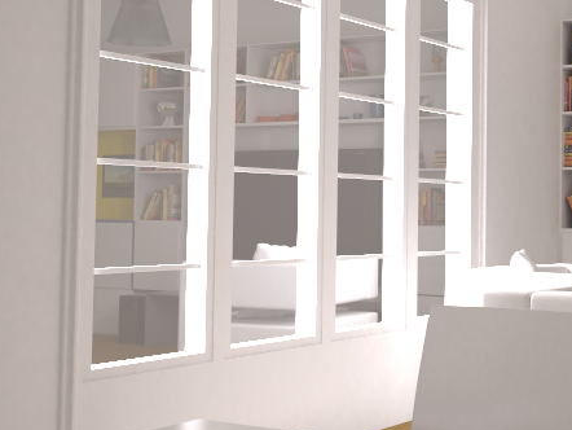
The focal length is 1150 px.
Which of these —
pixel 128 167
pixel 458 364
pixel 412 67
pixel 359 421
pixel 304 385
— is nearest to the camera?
pixel 458 364

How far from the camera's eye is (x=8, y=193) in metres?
3.99

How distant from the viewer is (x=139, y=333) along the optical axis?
458 centimetres

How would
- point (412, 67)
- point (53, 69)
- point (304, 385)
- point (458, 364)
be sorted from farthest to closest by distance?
point (412, 67) → point (304, 385) → point (53, 69) → point (458, 364)

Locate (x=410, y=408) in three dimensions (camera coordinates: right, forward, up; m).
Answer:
(0.68, 6.21, -1.04)

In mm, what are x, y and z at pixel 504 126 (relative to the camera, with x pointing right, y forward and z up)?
(1371, 7118, 556)

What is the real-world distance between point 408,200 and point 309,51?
1.12 metres

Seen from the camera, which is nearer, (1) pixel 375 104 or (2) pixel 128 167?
(2) pixel 128 167

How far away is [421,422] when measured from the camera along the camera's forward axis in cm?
236

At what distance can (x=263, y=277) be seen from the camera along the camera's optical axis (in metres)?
5.22

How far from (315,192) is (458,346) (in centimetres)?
314

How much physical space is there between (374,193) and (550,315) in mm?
3683

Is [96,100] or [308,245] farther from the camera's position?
[308,245]

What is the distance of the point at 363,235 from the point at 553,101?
8.27ft

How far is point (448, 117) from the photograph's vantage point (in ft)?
21.7

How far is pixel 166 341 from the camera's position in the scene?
4712mm

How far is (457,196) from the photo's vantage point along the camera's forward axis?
265 inches

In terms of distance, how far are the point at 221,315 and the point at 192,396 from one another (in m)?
0.36

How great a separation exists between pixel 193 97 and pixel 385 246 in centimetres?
168

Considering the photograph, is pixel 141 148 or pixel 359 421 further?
pixel 359 421

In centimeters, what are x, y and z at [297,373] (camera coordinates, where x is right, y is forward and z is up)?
(6, 535, -73)

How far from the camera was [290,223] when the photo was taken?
17.6 feet

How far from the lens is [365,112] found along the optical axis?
589 cm
